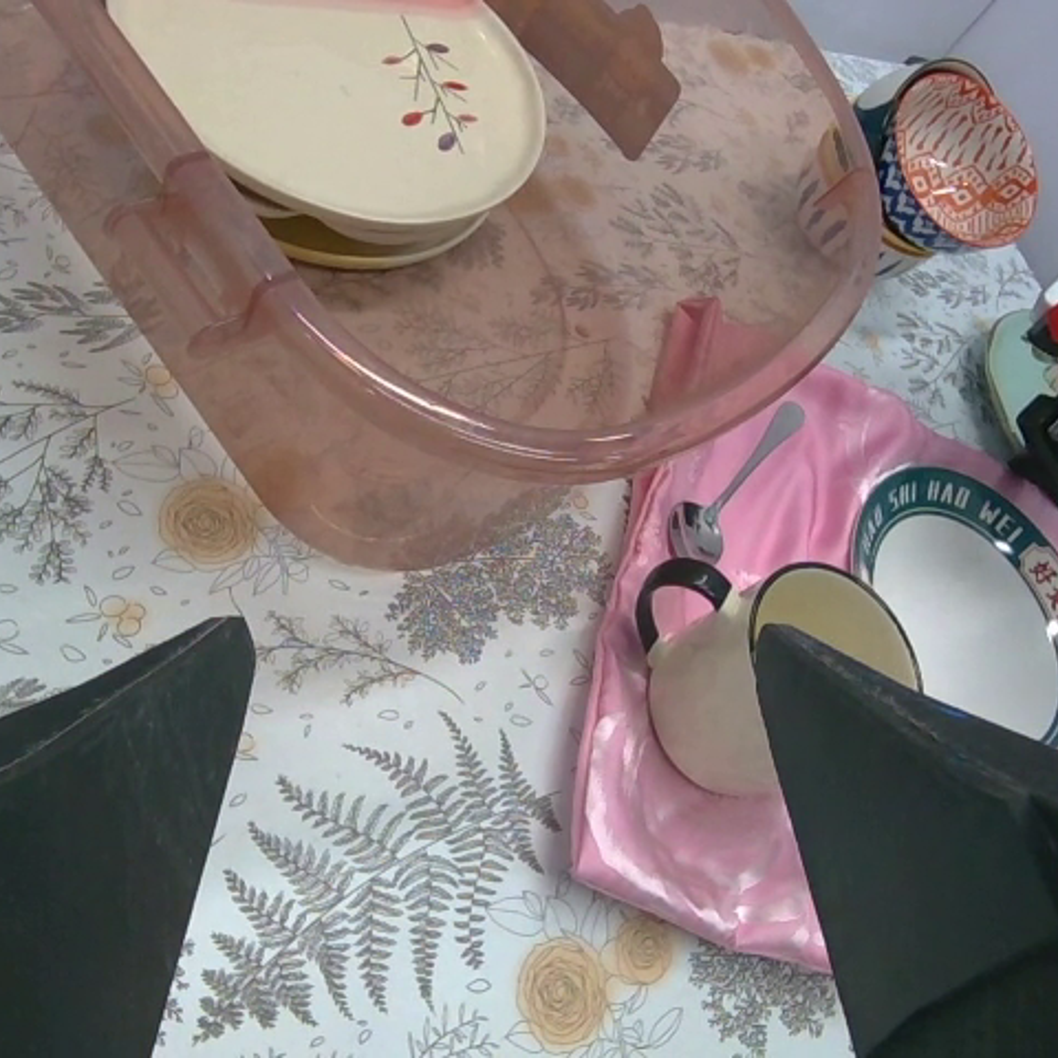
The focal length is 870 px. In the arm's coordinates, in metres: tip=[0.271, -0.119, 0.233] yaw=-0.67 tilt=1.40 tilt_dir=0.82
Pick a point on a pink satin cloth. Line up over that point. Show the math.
Pink satin cloth: at (710, 860)
Going straight down, the gripper lands at: (268, 834)
Error right in the picture: about 0.186 m
Error up in the picture: about 0.001 m
Picture right, in the arm's axes = (cos(yaw), sin(yaw)) = (cos(-0.67), sin(-0.67)) = (0.784, -0.621)
Picture up, in the arm's axes = (-sin(yaw), cos(yaw)) = (0.621, 0.784)
Move = error right * picture right + error up * picture up = 0.186 * (0.784, -0.621) + 0.001 * (0.621, 0.784) = (0.146, -0.115) m
New position = tip + move = (0.271, -0.119) + (0.146, -0.115) = (0.417, -0.234) m
Distance to move = sqrt(0.146^2 + (-0.115)^2) = 0.186 m
Lined up before moving (within 0.02 m)? 0.186 >= 0.02, so no
